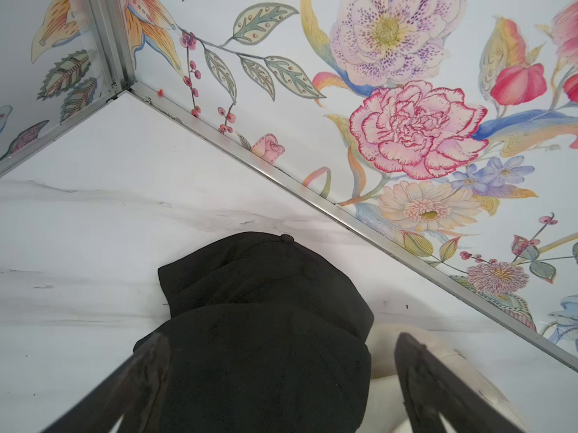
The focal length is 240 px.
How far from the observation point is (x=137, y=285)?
0.893ft

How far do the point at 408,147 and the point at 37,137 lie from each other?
21.09 inches

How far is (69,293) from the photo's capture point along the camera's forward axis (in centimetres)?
24.9

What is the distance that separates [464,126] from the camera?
0.289 metres

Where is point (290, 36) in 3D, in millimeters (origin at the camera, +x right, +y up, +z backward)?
(1, 200, -284)

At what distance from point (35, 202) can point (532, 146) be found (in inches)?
22.41

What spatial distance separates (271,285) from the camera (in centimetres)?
22.6

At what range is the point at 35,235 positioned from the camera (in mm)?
260

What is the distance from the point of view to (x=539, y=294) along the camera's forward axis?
43.1 cm

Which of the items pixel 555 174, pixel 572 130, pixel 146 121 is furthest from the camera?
pixel 146 121

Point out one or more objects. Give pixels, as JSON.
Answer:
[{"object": "black caps", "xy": [266, 292]}]

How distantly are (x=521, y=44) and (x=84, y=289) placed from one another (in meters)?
0.484

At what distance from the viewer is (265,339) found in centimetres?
17.8

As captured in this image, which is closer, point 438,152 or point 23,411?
point 23,411

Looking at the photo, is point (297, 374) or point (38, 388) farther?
point (38, 388)

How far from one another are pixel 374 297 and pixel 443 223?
0.524 feet

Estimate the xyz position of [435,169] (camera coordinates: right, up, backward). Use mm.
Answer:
(202, 61, -339)

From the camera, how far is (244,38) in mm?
303
